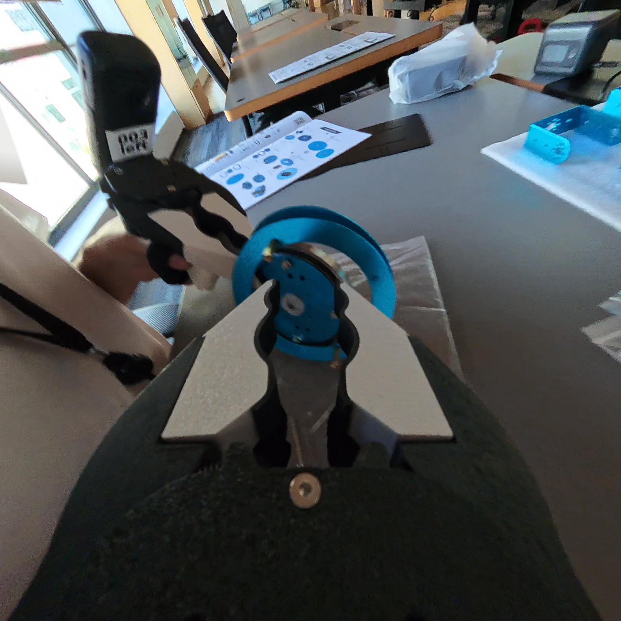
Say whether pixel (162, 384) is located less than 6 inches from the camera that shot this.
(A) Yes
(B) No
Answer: A
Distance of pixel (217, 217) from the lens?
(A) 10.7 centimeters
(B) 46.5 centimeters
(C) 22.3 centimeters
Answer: C
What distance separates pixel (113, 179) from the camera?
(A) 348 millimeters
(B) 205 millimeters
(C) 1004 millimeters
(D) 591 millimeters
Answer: B
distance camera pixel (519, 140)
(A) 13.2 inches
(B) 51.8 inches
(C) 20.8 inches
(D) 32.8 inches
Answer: A
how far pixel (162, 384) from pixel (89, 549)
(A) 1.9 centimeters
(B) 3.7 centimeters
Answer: B
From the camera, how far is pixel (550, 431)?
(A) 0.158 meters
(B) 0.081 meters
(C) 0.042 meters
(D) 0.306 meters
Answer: A
